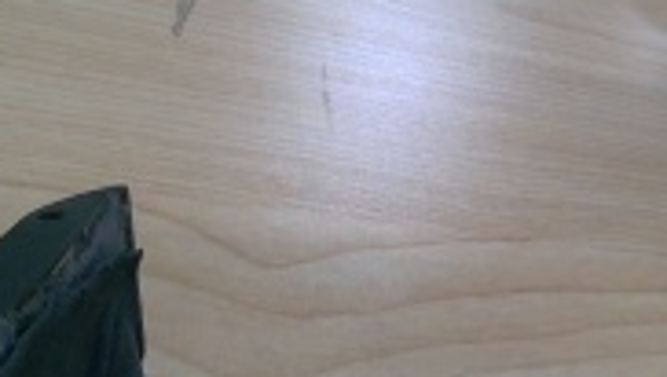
Which one is farther, camera-wise: the surface at column 108, row 173 or the surface at column 108, row 221? Tell me briefly. The surface at column 108, row 173.
Now find how far the surface at column 64, row 247 is from the surface at column 320, row 210. Answer in a sentence. That's roughly 9 centimeters.
Estimate the camera's range to the surface at column 20, row 312. Tell me briefly. 7 centimeters, roughly.
Need to know the nearer one: the surface at column 152, row 31 or the surface at column 64, row 247. Answer in a sentence. The surface at column 64, row 247 is nearer the lens.
Which one's further back, the surface at column 320, row 210 or the surface at column 643, row 166? Tell me briefly. The surface at column 643, row 166, by depth.
Determine the distance from the surface at column 108, row 173 to the surface at column 152, row 31. Tell me briefly. Best guess: 5 centimeters.
